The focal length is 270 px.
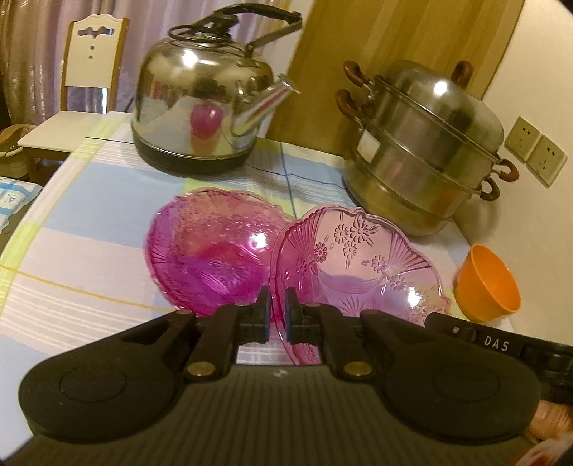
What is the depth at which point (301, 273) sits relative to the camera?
0.203 m

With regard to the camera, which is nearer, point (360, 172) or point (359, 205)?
point (360, 172)

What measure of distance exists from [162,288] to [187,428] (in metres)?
0.187

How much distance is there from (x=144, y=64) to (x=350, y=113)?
342 mm

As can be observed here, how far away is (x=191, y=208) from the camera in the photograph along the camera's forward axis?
30.1 cm

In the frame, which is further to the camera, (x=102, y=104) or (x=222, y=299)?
(x=102, y=104)

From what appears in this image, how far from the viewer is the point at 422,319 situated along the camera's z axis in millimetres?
203

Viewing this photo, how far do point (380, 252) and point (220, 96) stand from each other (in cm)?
27.5

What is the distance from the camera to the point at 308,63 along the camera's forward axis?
1.497 feet

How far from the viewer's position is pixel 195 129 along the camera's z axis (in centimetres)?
34.0

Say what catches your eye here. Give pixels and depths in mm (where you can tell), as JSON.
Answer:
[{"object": "chair", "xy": [82, 82], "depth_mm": 957}, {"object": "stacked steel steamer pot", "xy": [423, 151], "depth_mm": 348}, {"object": "steel kettle", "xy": [203, 107], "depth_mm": 323}, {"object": "darker magenta glass plate", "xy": [203, 251]}]

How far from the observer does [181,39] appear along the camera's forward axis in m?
0.285

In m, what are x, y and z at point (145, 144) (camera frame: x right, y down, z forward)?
(-0.199, -0.123, 0.350)

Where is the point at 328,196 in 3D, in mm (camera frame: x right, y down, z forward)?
(89, -55, 476)

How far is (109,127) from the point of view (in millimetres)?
418

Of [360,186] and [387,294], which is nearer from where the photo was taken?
[387,294]

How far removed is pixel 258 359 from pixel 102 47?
145.1 centimetres

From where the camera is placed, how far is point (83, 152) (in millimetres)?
347
